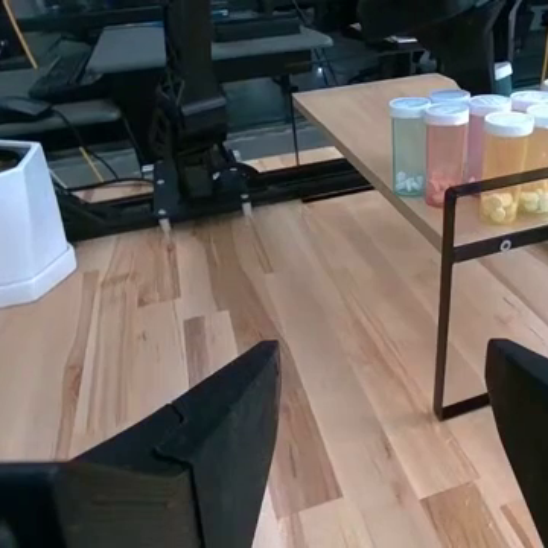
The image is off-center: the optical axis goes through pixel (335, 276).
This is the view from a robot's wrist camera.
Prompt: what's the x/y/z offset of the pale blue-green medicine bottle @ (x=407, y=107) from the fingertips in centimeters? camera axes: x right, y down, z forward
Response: (2.9, -12.3, 20.2)

